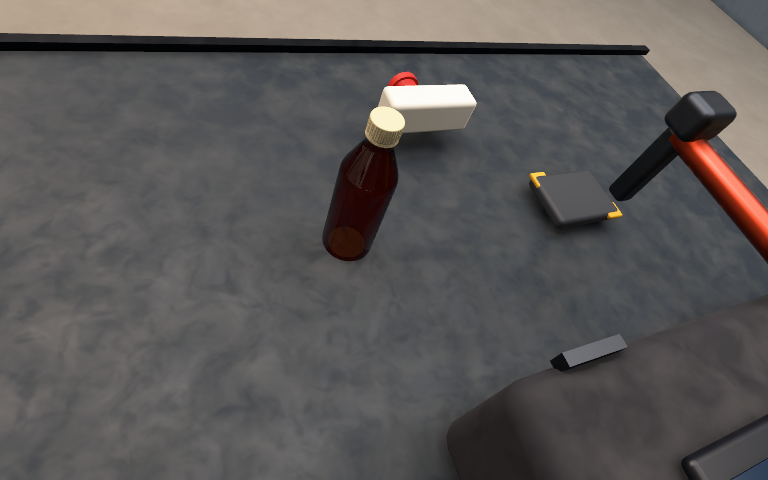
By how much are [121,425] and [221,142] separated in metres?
0.395

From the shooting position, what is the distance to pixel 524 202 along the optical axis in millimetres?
765

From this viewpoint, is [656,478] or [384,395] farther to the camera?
[384,395]

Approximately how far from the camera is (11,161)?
0.570 metres

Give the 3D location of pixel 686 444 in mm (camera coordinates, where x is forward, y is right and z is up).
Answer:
(383, 252, -170)

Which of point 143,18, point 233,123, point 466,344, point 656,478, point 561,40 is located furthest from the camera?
point 561,40

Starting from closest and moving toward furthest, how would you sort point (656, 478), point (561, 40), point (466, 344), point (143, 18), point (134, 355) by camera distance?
point (656, 478) → point (134, 355) → point (466, 344) → point (143, 18) → point (561, 40)

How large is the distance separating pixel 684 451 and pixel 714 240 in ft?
1.981

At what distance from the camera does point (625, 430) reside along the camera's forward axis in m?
0.376

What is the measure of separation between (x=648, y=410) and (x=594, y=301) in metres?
0.309

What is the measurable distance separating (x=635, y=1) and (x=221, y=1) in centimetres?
323.9

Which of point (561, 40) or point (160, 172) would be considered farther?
point (561, 40)

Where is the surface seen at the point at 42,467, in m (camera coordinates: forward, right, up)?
(0.411, -0.305, -0.203)

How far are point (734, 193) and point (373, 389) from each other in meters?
0.475

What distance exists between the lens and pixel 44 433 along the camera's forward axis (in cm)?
42.5

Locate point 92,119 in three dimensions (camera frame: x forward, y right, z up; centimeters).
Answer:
(63.7, -40.3, 16.7)

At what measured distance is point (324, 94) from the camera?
0.789m

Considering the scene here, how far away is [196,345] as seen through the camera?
0.503m

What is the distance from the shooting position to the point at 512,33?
288.1cm

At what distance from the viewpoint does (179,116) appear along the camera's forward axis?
0.680 meters

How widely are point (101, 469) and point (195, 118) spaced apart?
472mm

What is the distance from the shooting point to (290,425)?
1.582 ft

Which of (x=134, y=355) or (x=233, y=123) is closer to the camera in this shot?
(x=134, y=355)
